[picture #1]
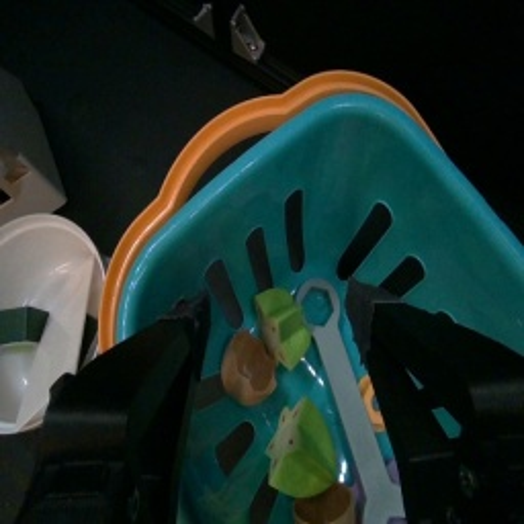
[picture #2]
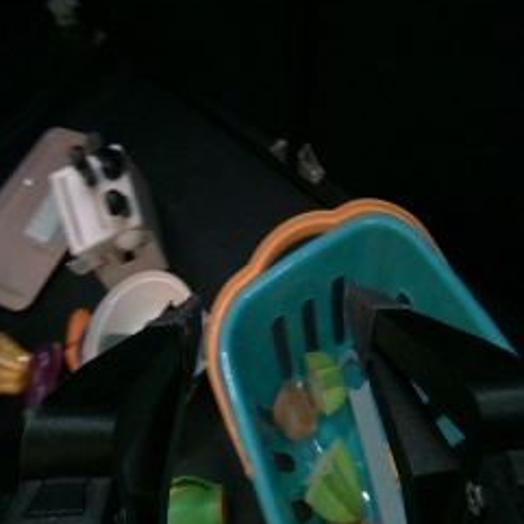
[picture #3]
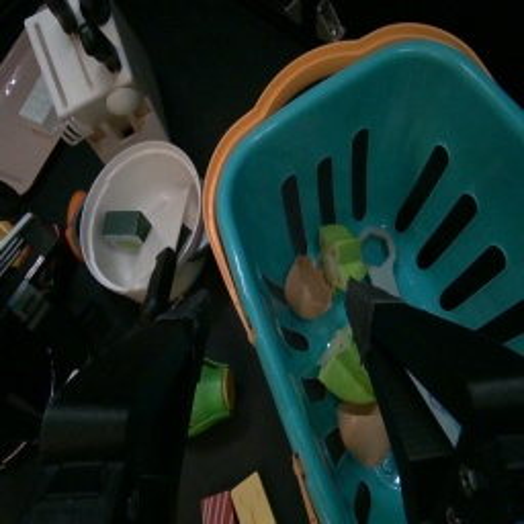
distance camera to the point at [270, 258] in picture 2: 11 inches
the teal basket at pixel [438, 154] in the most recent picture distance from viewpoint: 9 inches
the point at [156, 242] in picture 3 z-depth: 13 inches
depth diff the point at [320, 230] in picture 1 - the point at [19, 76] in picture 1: -4 inches
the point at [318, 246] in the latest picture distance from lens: 12 inches
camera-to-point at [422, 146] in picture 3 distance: 10 inches
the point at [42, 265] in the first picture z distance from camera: 11 inches
